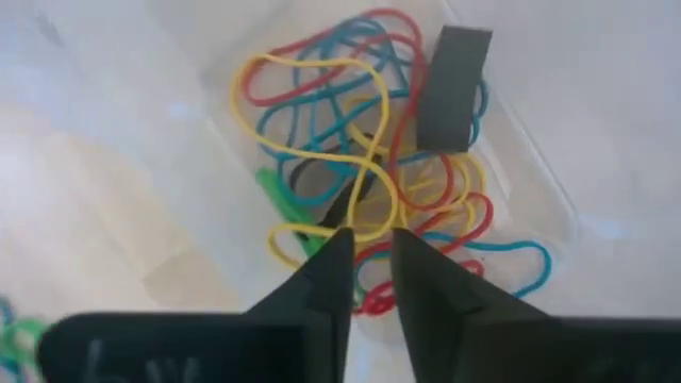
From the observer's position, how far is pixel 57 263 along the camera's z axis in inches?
7.38

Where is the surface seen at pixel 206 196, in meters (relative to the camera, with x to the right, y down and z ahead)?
(-0.065, 0.003, 0.173)

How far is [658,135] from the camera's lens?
15.0 centimetres

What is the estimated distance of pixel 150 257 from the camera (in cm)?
18.2

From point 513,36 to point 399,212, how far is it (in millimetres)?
91

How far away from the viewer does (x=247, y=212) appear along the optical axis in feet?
0.566

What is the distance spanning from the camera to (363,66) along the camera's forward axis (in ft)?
0.474

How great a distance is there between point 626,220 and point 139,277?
0.242 m

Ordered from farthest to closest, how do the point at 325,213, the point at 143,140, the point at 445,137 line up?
the point at 143,140 → the point at 325,213 → the point at 445,137

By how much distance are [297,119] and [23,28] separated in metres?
0.143

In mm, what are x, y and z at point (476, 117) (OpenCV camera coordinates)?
(60, -32, 151)

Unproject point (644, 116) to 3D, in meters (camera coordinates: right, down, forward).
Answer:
(0.134, -0.032, 0.150)

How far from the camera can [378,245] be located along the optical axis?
0.526ft

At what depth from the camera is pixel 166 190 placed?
175 mm

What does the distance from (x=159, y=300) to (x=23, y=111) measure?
0.388 feet

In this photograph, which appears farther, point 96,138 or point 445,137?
point 96,138

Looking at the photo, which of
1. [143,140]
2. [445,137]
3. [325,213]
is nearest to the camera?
[445,137]

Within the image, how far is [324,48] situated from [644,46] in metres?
0.136

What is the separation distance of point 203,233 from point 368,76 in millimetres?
112

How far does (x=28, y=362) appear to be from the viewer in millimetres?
199

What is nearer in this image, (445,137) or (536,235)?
(445,137)

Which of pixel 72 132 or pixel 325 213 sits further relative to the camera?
pixel 72 132

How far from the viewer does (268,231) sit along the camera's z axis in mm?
172
